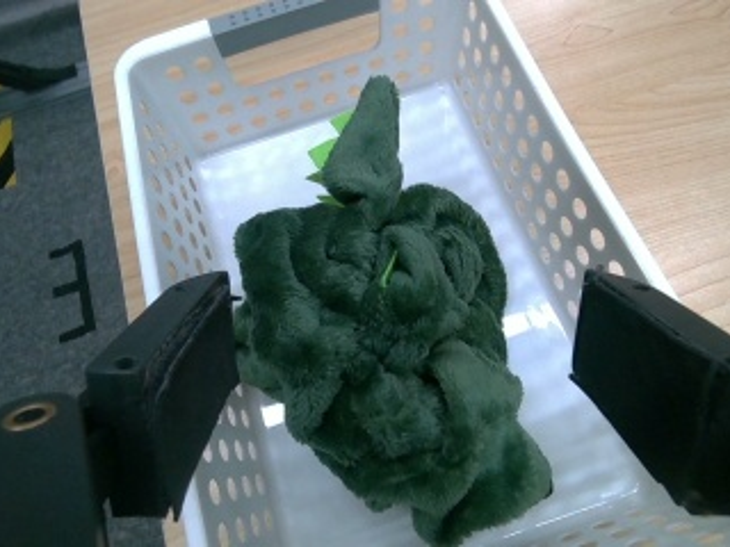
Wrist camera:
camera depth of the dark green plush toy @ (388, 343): 154 mm
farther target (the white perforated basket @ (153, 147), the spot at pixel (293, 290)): the white perforated basket @ (153, 147)
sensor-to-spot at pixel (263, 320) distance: 158 mm
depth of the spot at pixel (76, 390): 856 mm
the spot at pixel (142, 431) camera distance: 66 mm
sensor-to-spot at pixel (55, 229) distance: 971 mm
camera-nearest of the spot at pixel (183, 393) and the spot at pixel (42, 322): the spot at pixel (183, 393)
